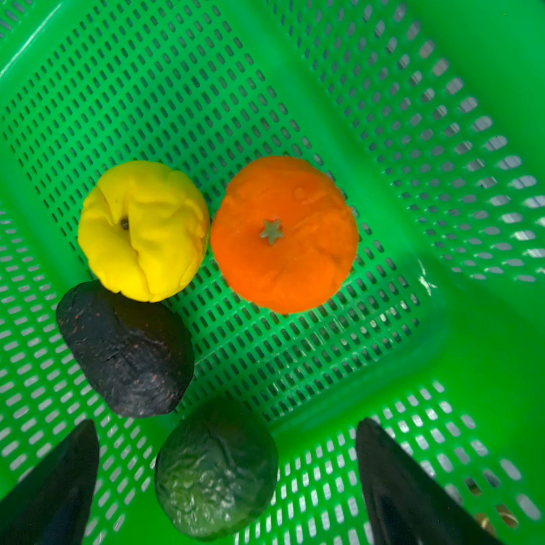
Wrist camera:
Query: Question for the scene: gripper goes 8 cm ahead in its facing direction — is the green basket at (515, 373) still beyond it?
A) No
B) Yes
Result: A
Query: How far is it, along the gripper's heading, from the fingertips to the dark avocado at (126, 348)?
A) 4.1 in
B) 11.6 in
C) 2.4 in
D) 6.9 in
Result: C
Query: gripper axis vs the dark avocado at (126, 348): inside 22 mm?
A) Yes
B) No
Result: B
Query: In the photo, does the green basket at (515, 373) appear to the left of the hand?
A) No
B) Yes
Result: A
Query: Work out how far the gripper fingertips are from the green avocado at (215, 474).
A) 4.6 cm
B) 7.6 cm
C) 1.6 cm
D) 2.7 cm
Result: B
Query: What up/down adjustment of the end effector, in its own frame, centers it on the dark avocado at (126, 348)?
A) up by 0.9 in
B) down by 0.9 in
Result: B
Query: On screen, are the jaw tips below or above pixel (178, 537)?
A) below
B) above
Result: B
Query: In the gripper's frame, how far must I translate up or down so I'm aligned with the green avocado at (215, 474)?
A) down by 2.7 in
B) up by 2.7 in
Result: A
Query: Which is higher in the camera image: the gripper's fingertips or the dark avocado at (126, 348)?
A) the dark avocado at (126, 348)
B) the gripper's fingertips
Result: A
